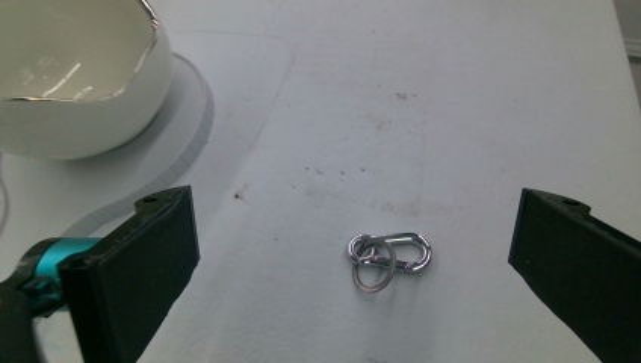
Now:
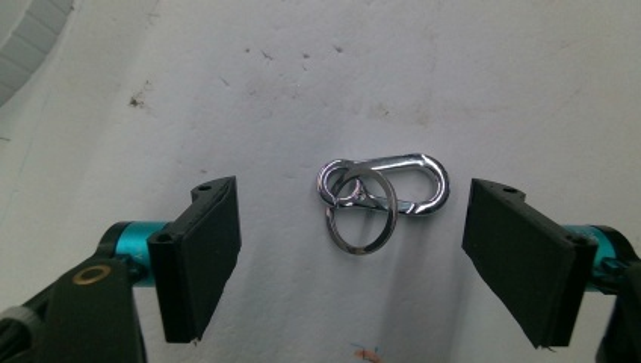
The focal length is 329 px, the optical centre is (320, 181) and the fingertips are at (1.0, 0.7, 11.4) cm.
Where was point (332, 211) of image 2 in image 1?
[357, 266]
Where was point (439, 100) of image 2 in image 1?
[425, 201]
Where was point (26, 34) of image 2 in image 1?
[184, 156]
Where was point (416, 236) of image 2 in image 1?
[411, 286]
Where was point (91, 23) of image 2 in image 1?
[215, 150]
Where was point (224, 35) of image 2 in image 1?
[294, 159]
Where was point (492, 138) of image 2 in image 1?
[460, 226]
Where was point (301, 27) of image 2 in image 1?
[340, 156]
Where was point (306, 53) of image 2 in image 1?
[343, 171]
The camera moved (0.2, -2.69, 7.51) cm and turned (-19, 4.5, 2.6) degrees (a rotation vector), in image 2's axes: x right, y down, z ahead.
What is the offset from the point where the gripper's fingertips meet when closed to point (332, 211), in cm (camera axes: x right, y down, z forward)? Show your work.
Same point in image 1: (357, 266)
Lens distortion: small
Corrected for the turn = (357, 266) rotated by (19, -4.5, -2.6) degrees = (331, 154)
Parallax in y = 154 - 211 = -57 px
Pixels from centre = 154 - 181 = -27 px
Depth = (focal length * move down - pixels from centre * move ahead) / parallax = (329 * (-2.69) - (-27) * 7.51) / (-57) = (-885.01 - (-202.77)) / (-57) = -682.24 / (-57) = 12.0 cm
Right of the camera = (x - centre x) * depth / focal length = (332 - 320) * 12.0 / 329 = 0.4 cm
Down from the camera = (y - centre y) * depth / focal length = (211 - 181) * 12.0 / 329 = 1.1 cm
From the fingertips = (right, down, depth) - fingertips = (0.4, 1.1, 12.0) - (1.0, 0.7, 11.4) = (-0.6, 0.4, 0.6) cm
Between the fingers? maybe
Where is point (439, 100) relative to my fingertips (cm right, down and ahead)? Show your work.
Same point in image 1: (425, 201)
Lens distortion: small
Corrected for the turn = (425, 201) rotated by (19, -4.5, -2.6) degrees = (399, 86)
Parallax in x = 399 - 439 = -40 px
Pixels from centre = 399 - 320 = 79 px
Depth = (focal length * move right - pixels from centre * move ahead) / parallax = (329 * 0.2 - 79 * 7.51) / (-40) = (65.8 - 593.29) / (-40) = -527.49 / (-40) = 13.2 cm
Right of the camera = (x - centre x) * depth / focal length = (439 - 320) * 13.2 / 329 = 4.8 cm
Down from the camera = (y - centre y) * depth / focal length = (100 - 181) * 13.2 / 329 = -3.2 cm
From the fingertips = (right, down, depth) - fingertips = (4.8, -3.2, 13.2) - (1.0, 0.7, 11.4) = (3.8, -3.9, 1.8) cm
Between the fingers? no
